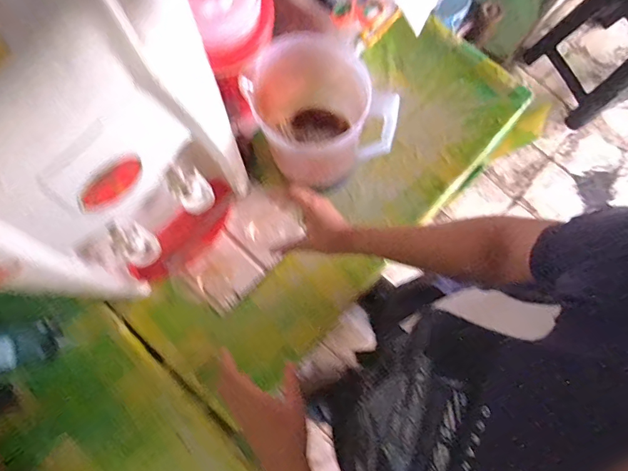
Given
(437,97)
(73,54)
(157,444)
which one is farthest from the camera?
(437,97)

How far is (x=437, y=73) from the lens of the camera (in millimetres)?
831

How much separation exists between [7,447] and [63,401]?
0.337 ft

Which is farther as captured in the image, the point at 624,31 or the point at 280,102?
the point at 624,31

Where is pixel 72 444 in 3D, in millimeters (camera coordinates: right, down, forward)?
(-396, 343, 723)

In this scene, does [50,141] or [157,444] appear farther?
[157,444]

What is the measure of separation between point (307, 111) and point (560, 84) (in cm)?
120.7

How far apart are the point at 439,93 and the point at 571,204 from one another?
39.22 inches

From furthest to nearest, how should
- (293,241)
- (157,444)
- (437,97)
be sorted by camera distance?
(437,97), (157,444), (293,241)

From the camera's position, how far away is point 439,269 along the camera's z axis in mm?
561

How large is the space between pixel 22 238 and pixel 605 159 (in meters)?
1.761

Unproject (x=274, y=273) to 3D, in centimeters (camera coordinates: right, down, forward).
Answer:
(-6.9, 6.5, 76.8)

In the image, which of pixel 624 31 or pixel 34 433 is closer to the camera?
pixel 34 433

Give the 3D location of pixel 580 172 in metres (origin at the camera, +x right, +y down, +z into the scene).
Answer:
(0.940, -0.220, 1.557)

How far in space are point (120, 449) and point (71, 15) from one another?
0.665 metres

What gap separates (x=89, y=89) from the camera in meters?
0.328

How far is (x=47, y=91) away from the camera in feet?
1.033

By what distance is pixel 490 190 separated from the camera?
1.532 m

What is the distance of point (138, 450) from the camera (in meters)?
0.717

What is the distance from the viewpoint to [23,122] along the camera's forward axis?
1.029ft

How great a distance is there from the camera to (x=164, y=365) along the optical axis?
29.34 inches

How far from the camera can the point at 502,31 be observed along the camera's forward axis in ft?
4.876

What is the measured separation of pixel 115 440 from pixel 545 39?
5.415ft
